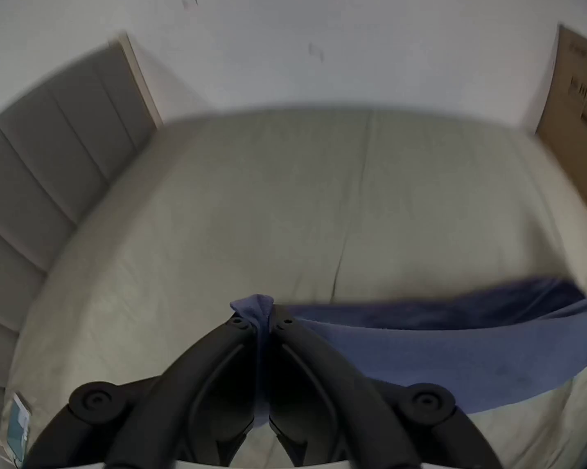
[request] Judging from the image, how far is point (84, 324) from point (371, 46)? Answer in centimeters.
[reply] About 89.1 centimeters.
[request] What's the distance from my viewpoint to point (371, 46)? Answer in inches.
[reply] About 18.6 inches.
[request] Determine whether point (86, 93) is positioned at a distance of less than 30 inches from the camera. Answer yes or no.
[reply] Yes.
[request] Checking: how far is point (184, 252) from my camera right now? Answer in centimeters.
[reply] About 33.4 centimeters.
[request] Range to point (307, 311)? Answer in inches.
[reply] About 10.5 inches.
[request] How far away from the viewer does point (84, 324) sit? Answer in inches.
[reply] About 10.1 inches.
